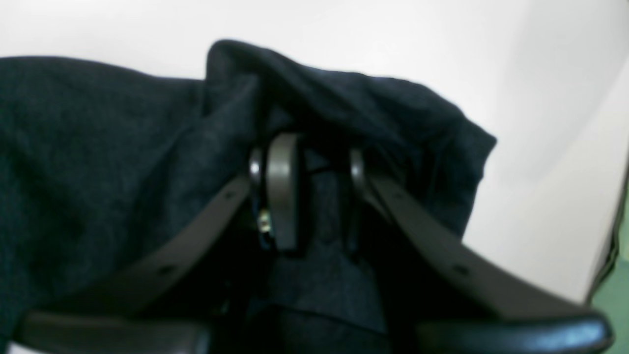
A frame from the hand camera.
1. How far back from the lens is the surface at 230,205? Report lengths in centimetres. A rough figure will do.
8 cm
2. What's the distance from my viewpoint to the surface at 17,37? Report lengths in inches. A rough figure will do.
3 in
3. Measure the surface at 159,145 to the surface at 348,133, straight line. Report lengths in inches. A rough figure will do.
3 in
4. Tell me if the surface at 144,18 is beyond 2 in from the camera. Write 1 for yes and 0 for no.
1
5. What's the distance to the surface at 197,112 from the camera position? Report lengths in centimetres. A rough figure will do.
10 cm
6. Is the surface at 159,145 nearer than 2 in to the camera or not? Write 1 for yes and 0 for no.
0
